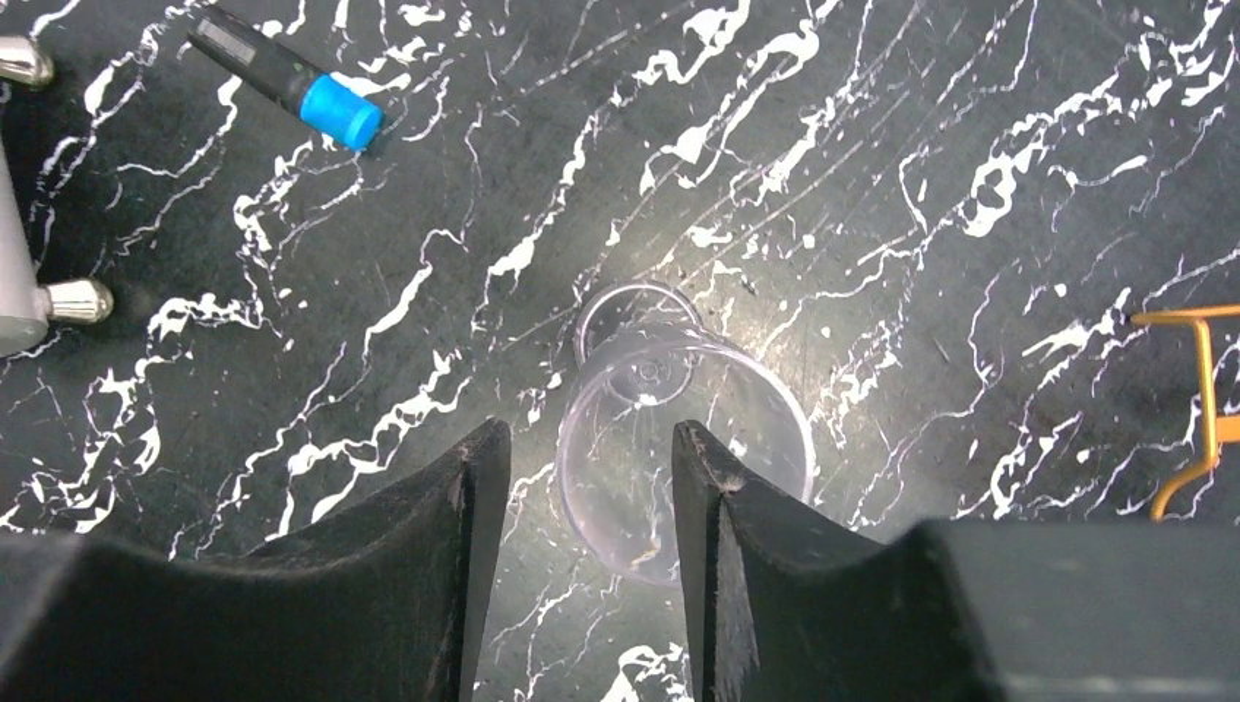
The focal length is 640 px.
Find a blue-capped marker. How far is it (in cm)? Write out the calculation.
Position in the image: (269, 66)
Edge pixels: (271, 98), (299, 55)
Size in pixels = sqrt((299 - 271)**2 + (98 - 55)**2) = 51 px
Physical size ~ 2.6 cm
Depth = focal length * physical size / size in pixels = 640 * 2.6 / 51 = 32.6 cm
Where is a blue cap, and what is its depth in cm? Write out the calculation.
Position in the image: (338, 113)
Edge pixels: (328, 134), (353, 93)
Size in pixels = sqrt((353 - 328)**2 + (134 - 93)**2) = 48 px
Physical size ~ 2.4 cm
Depth = focal length * physical size / size in pixels = 640 * 2.4 / 48 = 32.0 cm
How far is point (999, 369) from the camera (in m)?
0.337
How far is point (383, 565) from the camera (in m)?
0.070
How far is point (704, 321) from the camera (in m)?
0.338
